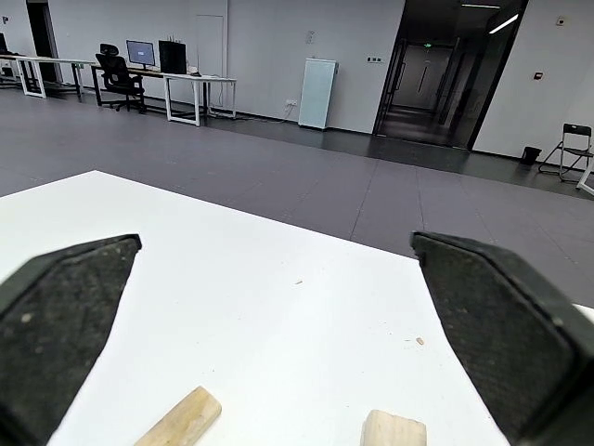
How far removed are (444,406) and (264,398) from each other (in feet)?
0.466

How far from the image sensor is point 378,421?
0.198 metres

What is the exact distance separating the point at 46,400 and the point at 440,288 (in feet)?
0.320

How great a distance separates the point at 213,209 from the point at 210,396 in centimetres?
32.5

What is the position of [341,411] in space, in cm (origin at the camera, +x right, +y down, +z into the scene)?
(3.8, 13.6, 21.3)

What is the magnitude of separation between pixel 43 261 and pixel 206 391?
0.179 m

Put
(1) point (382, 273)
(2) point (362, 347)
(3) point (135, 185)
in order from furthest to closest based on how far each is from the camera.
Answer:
1. (3) point (135, 185)
2. (1) point (382, 273)
3. (2) point (362, 347)

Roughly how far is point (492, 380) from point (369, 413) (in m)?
0.176

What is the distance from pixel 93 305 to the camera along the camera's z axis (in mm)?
73

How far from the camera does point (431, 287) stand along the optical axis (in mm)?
87

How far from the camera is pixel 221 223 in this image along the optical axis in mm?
440

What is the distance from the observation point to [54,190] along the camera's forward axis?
48.4cm

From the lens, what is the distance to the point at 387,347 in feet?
0.878

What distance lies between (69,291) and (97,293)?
1.1 centimetres

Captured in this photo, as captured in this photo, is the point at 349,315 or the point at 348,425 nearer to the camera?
the point at 348,425

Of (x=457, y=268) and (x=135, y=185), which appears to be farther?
(x=135, y=185)

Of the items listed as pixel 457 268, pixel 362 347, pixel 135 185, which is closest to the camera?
pixel 457 268

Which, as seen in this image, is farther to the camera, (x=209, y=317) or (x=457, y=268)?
(x=209, y=317)

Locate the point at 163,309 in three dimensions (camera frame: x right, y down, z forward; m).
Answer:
(-0.126, 0.078, 0.279)

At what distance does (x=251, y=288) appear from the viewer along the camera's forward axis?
321 millimetres

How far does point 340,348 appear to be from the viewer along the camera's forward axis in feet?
0.855

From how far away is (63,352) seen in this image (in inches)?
2.45

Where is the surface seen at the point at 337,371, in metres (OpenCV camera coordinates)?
(0.040, 0.120, 0.241)
